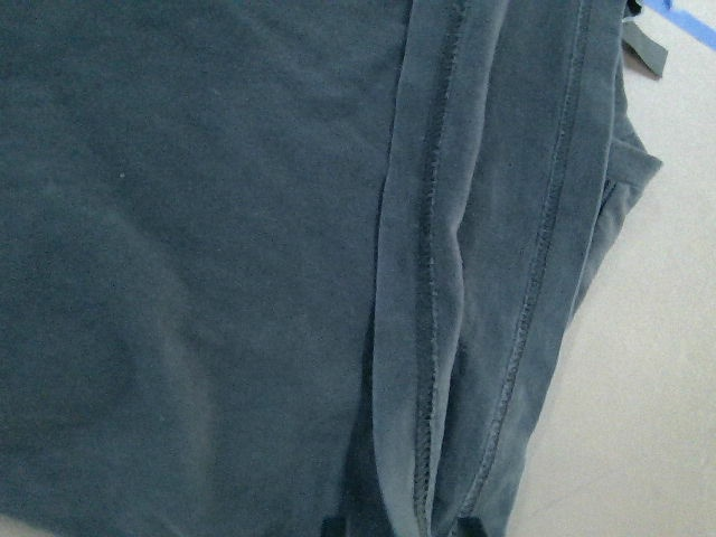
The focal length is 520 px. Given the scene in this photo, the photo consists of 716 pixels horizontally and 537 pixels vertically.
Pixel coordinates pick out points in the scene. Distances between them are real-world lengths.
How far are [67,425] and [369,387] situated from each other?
97 millimetres

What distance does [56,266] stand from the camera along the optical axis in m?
0.17

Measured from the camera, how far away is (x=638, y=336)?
22.5cm

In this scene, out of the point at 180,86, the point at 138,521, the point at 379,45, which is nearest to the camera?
the point at 138,521

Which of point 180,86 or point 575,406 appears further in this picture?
point 575,406

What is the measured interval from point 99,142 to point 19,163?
0.03m

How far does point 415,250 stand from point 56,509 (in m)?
0.14

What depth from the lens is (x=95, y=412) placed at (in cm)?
15.9

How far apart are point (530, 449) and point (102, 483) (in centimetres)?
15.5

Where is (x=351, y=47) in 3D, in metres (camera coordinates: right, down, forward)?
(-0.003, -0.085, 0.202)

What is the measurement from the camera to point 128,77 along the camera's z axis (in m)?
0.18

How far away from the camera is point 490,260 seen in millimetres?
205

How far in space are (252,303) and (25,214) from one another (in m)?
0.08

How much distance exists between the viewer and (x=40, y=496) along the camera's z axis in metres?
0.15

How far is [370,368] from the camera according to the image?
189 mm

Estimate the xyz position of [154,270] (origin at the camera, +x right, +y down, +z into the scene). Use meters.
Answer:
(-0.069, 0.001, 0.174)

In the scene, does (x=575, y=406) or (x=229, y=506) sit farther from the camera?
(x=575, y=406)

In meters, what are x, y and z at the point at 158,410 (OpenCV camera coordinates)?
(-0.064, 0.046, 0.165)

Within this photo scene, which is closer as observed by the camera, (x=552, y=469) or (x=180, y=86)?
(x=180, y=86)

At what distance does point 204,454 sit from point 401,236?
10.3cm

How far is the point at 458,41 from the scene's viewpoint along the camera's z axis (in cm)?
21.0

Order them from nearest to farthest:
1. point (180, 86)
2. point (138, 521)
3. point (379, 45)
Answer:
1. point (138, 521)
2. point (180, 86)
3. point (379, 45)

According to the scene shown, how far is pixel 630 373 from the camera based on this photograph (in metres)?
0.22
